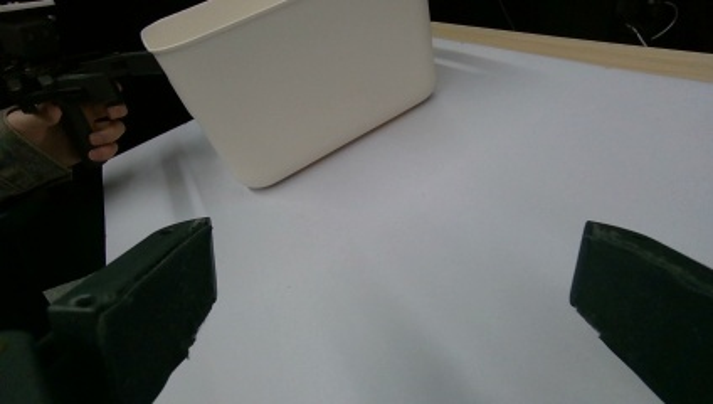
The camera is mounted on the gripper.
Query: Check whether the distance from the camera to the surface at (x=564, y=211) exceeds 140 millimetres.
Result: yes
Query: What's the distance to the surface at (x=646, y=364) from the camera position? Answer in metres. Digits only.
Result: 0.070
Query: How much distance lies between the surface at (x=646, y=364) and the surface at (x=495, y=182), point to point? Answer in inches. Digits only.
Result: 8.8
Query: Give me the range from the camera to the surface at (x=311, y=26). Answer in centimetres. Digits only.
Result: 29.4
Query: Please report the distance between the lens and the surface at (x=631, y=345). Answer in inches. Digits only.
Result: 2.8
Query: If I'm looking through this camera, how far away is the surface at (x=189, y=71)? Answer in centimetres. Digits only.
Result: 27.1
